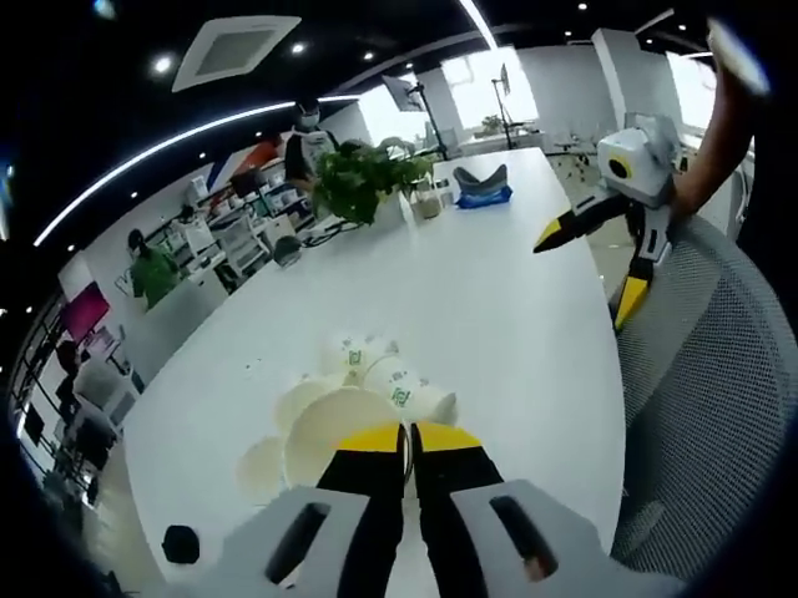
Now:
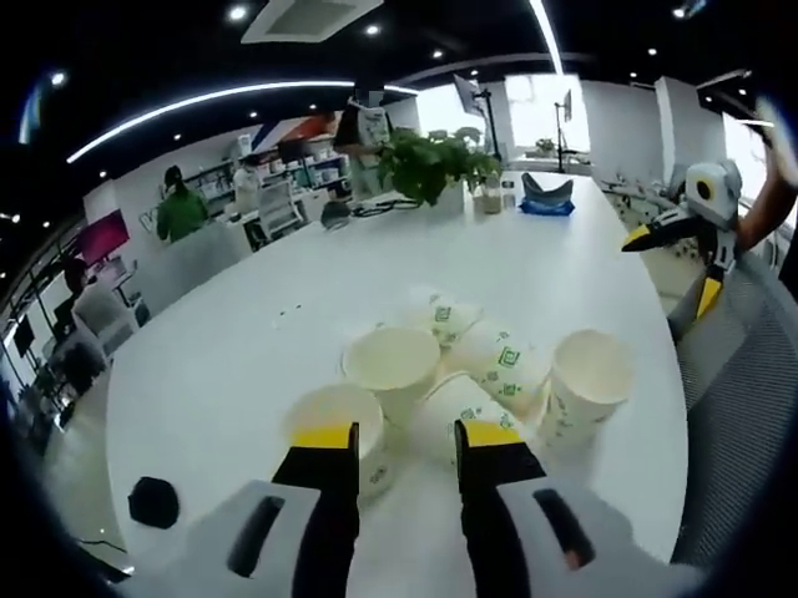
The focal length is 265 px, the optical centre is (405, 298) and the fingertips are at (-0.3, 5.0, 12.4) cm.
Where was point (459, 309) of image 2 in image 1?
[368, 350]
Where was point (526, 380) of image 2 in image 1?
[418, 415]
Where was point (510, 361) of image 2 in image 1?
[402, 401]
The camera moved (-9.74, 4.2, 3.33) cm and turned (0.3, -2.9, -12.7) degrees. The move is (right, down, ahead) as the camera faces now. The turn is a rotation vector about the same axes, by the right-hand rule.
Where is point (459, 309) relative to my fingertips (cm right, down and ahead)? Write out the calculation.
Match in image 1: (368, 350)
Lens distortion: small
Corrected for the turn = (368, 350) rotated by (-0.3, 2.9, 12.7) degrees = (371, 343)
Shift in x = 371 - 459 = -88 px
Pixels from centre = 371 - 405 = -34 px
Depth = (focal length * move right - pixels from centre * move ahead) / shift = (265 * (-9.74) - (-34) * 3.33) / (-88) = (-2581.1 - (-113.22)) / (-88) = -2467.88 / (-88) = 28.0 cm
Right of the camera = (x - centre x) * depth / focal length = (459 - 405) * 28.0 / 265 = 5.7 cm
Down from the camera = (y - centre y) * depth / focal length = (309 - 298) * 28.0 / 265 = 1.2 cm
From the fingertips = (right, down, depth) - fingertips = (5.7, 1.2, 28.0) - (-0.3, 5.0, 12.4) = (6.0, -3.8, 15.6) cm
Between the fingers? no
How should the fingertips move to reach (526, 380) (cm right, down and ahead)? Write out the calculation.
Match in image 1: (418, 415)
Lens distortion: too large to triangulate
Depth by eye: about 19.1 cm
Right of the camera: about 9.8 cm
Down from the camera: about 6.7 cm
From the fingertips = (right, down, depth) - fingertips = (9.8, 6.7, 19.1) - (-0.3, 5.0, 12.4) = (10.1, 1.7, 6.7) cm
Between the fingers? no
